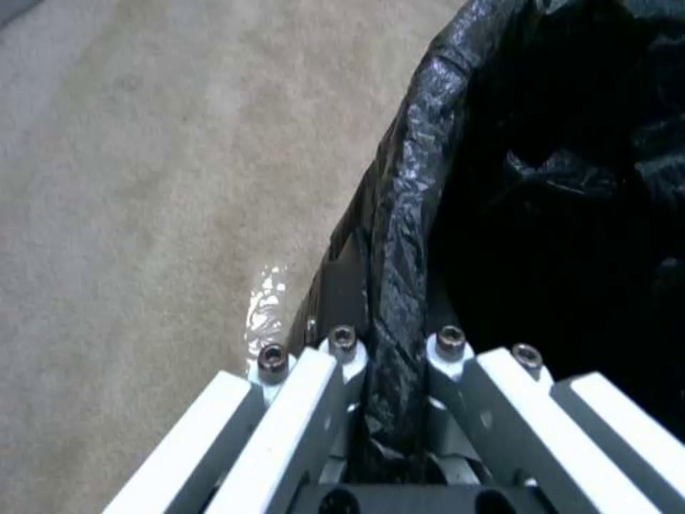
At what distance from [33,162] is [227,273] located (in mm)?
284

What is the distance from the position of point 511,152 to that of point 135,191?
0.489 meters

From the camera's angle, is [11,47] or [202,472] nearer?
[202,472]

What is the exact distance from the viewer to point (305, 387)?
0.079 m

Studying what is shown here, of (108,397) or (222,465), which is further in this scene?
(108,397)

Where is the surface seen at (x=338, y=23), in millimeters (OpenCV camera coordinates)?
(-13, -433, 864)

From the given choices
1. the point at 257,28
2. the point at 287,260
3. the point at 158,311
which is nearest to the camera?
the point at 158,311

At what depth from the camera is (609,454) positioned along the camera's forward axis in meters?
0.069

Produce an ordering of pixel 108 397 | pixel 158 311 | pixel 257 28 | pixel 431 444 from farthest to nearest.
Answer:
1. pixel 257 28
2. pixel 158 311
3. pixel 108 397
4. pixel 431 444

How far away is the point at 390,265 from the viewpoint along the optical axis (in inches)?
3.98

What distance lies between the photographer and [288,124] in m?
0.638

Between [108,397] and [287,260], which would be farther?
[287,260]

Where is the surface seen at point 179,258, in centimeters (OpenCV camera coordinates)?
(-21.7, 0.2, 45.7)

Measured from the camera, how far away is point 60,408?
345mm

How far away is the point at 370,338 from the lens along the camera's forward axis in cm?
9.8

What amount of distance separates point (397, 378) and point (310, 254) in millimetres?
431

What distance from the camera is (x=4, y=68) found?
520 millimetres

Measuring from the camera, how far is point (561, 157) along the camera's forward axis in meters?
0.173

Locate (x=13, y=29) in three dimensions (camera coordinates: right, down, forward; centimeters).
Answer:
(-53.5, -27.5, 55.9)

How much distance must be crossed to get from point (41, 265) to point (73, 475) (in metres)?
0.194

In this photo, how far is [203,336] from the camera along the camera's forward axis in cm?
41.8

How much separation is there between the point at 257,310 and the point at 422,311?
38.2cm

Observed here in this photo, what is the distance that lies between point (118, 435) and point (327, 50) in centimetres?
68.8
